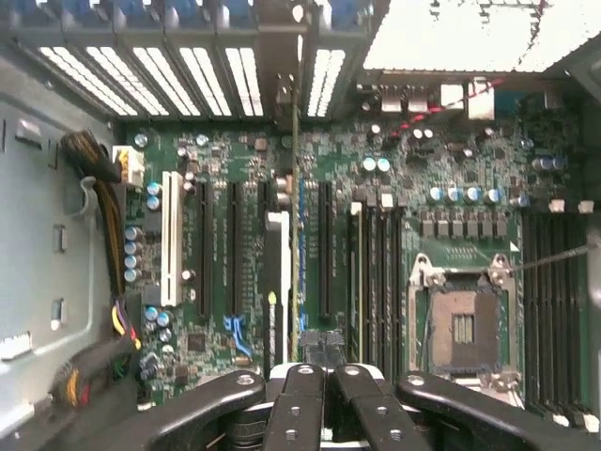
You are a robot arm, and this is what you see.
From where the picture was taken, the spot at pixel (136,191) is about 0.247 m away.
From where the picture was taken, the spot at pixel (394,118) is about 0.254 m away.
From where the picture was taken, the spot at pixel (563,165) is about 0.258 m away.
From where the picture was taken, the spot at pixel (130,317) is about 0.229 m away.
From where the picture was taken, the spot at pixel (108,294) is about 0.240 m away.
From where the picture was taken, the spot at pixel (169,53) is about 0.163 m away.
